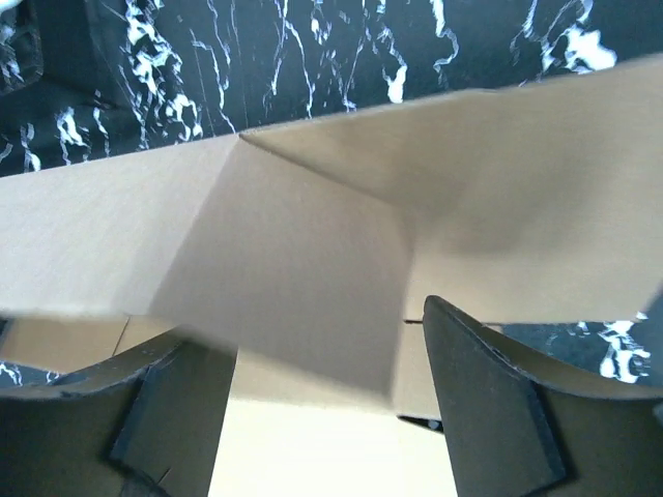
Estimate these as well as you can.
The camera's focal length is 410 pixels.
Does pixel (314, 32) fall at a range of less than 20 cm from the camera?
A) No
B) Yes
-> A)
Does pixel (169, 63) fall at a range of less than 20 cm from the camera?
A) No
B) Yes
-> A)
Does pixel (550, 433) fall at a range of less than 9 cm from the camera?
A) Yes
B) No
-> A)
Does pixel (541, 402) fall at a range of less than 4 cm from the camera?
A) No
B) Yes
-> A)
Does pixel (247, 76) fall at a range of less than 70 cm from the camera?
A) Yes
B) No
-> A)
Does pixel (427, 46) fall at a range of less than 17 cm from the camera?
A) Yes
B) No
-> B)
